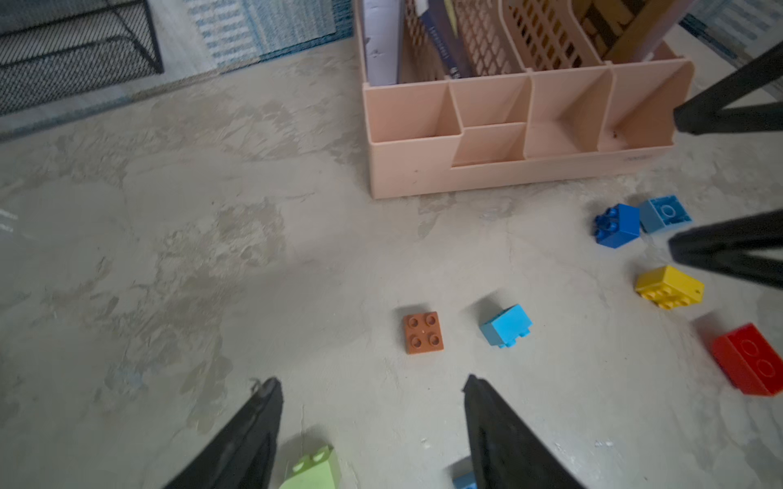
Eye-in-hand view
Prompt: Is it a move to the right to line the TCP up with the mid-blue brick located at (666, 214)?
[a] Yes
[b] No
Response: [a] Yes

Prompt: For alignment with the light blue brick located at (506, 325), is a left correction of the hand required?
[a] Yes
[b] No
Response: [b] No

Prompt: how much distance between gripper fingers and the yellow brick located at (669, 288)
[a] 16.3 cm
[b] 30.3 cm
Response: [b] 30.3 cm

Prompt: Identify whether the brown brick located at (423, 332) is left or right of the gripper in the image.
[a] right
[b] left
Response: [a] right

Prompt: The dark blue brick located at (616, 224): left or right of the hand?
[a] left
[b] right
Response: [b] right

Prompt: How far is the mid-blue brick located at (666, 214) beyond where the jaws currently end, along the gripper axis?
[a] 37.0 cm
[b] 11.1 cm
[c] 20.3 cm
[d] 67.5 cm
Response: [c] 20.3 cm

